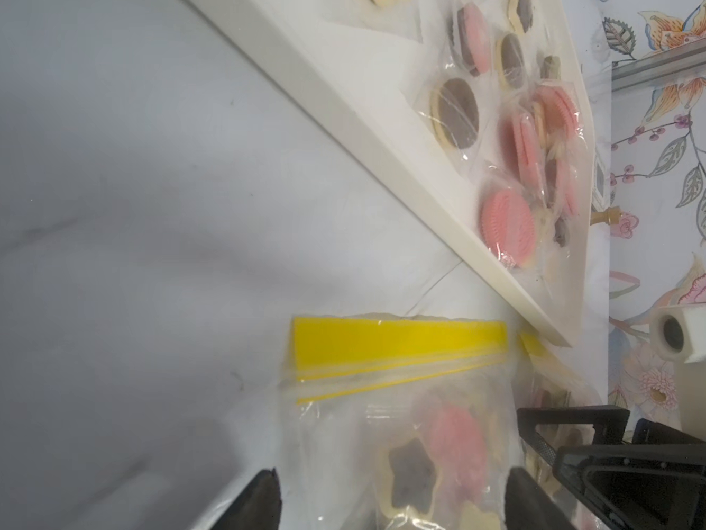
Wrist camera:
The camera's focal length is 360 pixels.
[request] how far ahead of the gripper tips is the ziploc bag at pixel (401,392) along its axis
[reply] Around 2.2 inches forward.
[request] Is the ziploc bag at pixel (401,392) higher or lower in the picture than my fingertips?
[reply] The ziploc bag at pixel (401,392) is higher in the picture.
